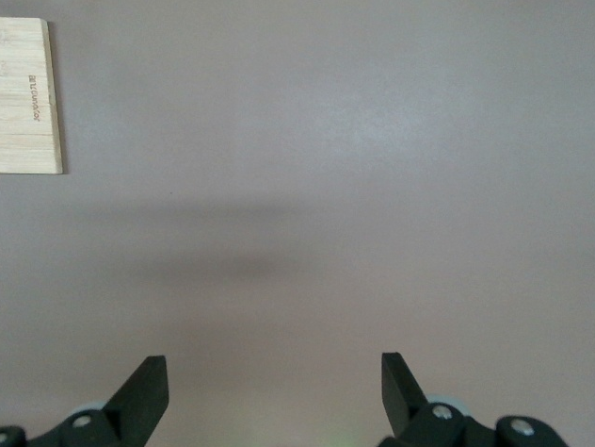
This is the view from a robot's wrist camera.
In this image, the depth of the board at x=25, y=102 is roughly fifty-eight centimetres.
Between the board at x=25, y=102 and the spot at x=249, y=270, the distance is forty-five centimetres.
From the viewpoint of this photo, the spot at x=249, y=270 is sixty-four centimetres away.
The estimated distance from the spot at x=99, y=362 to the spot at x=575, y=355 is eighty-eight centimetres.
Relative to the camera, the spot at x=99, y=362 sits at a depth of sixty-eight centimetres.
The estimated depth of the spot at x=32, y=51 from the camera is fifty-seven centimetres.
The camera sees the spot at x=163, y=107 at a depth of sixty centimetres.
